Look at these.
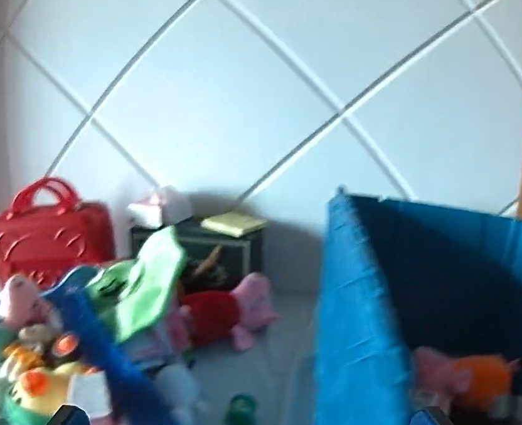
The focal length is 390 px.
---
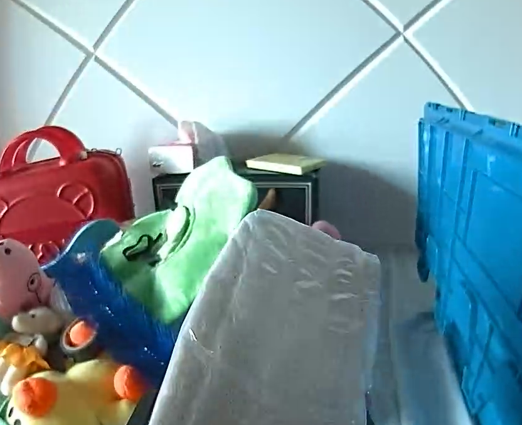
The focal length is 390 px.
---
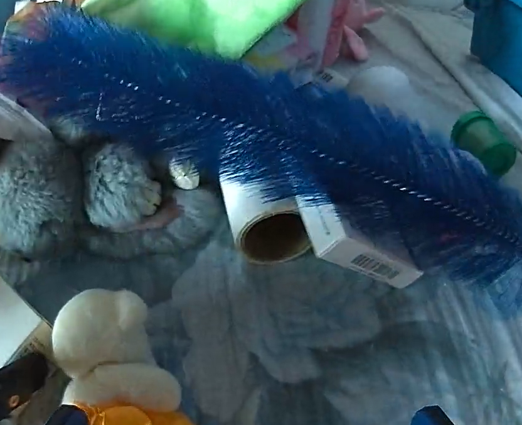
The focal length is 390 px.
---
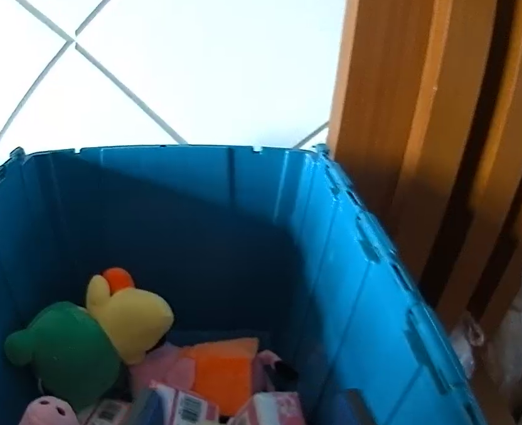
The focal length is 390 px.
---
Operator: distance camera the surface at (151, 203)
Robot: ~482 mm.
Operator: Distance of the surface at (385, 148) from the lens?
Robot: ~594 mm.
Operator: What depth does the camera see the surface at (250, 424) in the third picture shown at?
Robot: ~154 mm.
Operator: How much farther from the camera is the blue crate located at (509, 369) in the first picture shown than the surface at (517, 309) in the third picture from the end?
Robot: 272 mm.
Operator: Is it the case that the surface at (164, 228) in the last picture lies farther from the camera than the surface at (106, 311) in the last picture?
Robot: Yes.
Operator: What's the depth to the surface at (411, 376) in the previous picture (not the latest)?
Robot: ~165 mm.
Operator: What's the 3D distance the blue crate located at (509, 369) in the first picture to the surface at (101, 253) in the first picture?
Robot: ~839 mm.
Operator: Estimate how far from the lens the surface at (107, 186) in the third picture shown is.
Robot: ~223 mm.
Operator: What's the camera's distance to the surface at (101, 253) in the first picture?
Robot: ~802 mm.
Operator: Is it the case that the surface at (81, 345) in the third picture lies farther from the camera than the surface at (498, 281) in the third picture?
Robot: No.
